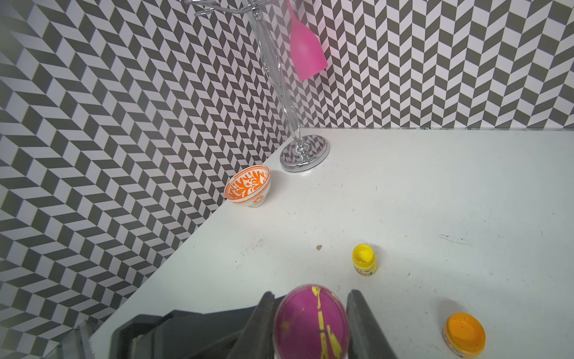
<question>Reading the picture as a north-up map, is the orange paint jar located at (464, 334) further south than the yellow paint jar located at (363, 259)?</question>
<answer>yes</answer>
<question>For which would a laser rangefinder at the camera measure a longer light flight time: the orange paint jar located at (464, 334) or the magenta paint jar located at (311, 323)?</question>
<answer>the orange paint jar</answer>
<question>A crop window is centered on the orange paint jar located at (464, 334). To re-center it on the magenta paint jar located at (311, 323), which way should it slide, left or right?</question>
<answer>left</answer>
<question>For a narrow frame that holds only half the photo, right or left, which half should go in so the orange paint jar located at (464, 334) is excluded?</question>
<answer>left</answer>
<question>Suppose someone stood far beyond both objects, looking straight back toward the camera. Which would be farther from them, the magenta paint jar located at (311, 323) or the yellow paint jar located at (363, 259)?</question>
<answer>the magenta paint jar</answer>
